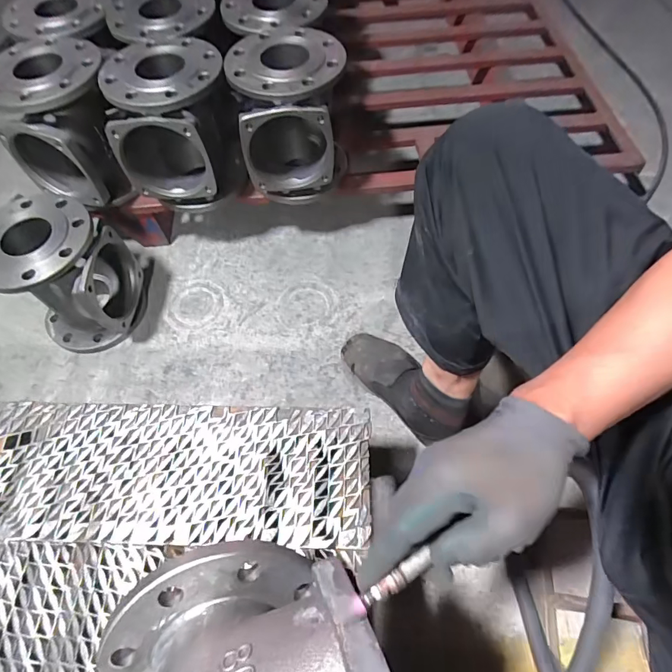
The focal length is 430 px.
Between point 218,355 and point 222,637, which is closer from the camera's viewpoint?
point 222,637

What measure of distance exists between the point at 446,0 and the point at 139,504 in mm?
1641

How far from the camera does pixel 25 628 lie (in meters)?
0.452

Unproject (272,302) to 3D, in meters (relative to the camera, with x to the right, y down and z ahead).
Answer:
(-0.131, -0.070, 0.886)

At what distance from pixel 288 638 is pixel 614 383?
0.284 metres

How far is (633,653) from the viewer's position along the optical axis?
0.580m

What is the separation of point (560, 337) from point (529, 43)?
1.188 meters

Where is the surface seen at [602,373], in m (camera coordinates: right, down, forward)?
(0.182, 0.025, 0.291)

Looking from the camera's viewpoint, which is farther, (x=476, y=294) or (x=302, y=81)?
(x=302, y=81)

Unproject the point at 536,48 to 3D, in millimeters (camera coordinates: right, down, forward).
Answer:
(543, -779, 1156)

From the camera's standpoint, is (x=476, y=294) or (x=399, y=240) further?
(x=399, y=240)

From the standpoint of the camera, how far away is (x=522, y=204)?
0.368 metres

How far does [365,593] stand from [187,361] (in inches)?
24.26

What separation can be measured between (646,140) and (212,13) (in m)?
1.058

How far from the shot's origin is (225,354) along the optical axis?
0.824m

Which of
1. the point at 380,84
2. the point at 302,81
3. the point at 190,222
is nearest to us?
the point at 302,81

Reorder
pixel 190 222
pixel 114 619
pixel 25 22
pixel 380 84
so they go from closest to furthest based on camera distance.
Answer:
pixel 114 619 → pixel 25 22 → pixel 190 222 → pixel 380 84

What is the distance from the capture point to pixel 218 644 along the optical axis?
1.015 feet

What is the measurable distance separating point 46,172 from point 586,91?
1221mm

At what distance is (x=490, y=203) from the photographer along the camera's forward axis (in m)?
0.379

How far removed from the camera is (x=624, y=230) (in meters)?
0.363

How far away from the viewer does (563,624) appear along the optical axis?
0.597 metres

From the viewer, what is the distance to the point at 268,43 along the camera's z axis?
0.710 metres
